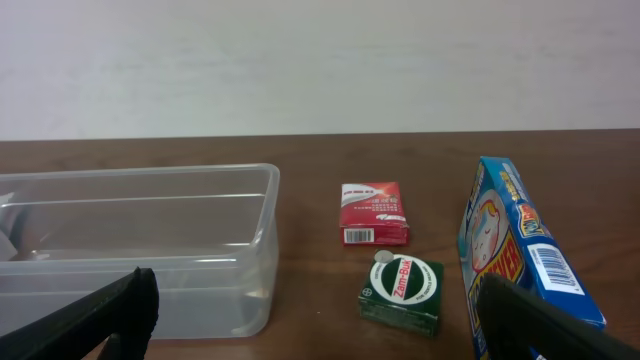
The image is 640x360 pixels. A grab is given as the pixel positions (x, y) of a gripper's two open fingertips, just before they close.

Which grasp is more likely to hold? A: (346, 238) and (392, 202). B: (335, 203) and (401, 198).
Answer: B

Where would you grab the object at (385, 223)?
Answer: [[333, 219], [409, 219]]

